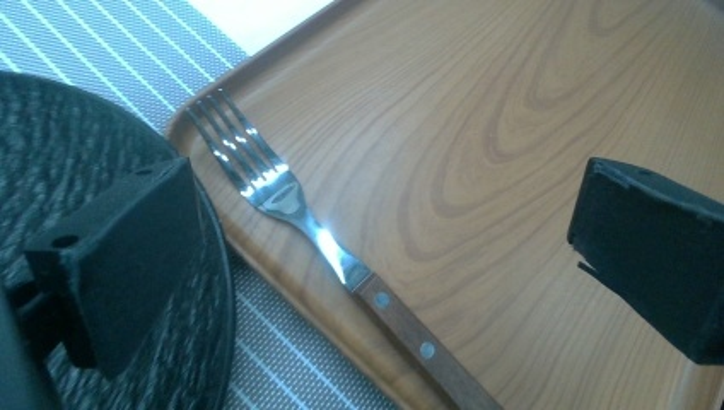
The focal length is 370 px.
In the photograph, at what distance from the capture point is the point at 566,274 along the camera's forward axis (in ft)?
0.59

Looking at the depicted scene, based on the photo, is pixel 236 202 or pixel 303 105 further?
pixel 303 105

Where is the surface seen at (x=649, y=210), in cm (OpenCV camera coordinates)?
(5.4, 0.1, 6.8)

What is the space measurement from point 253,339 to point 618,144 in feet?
0.74

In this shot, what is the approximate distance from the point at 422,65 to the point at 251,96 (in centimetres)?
9.7

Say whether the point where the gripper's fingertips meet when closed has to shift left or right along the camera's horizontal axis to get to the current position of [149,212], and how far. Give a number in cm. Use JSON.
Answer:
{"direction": "left", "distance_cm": 4.4}

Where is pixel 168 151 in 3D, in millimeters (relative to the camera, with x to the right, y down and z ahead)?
(-79, -22, 150)

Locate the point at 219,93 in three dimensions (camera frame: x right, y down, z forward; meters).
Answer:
(-0.068, -0.054, 0.177)

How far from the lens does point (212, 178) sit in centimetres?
16.8

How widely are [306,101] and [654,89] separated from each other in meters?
0.23

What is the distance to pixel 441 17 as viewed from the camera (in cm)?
22.8

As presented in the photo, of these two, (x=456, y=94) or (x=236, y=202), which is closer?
(x=236, y=202)

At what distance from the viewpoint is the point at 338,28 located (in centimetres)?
21.0

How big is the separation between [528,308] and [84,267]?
171mm

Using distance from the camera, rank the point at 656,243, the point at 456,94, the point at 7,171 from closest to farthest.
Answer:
1. the point at 656,243
2. the point at 7,171
3. the point at 456,94

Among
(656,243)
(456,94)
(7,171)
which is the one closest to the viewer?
(656,243)

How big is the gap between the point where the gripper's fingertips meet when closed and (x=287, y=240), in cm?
7.1

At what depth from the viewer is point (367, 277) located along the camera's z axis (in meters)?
0.16

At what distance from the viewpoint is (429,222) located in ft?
0.58

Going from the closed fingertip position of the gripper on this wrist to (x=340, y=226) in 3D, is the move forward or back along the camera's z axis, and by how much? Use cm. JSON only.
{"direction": "forward", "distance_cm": 6.2}

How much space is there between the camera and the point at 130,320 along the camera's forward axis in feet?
0.21

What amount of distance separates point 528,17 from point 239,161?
0.680ft

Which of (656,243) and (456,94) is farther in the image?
(456,94)

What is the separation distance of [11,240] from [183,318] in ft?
0.24

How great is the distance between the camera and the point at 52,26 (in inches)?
7.42

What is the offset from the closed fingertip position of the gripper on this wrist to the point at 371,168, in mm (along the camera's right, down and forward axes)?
(0, -14, 75)

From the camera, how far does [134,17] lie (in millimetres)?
198
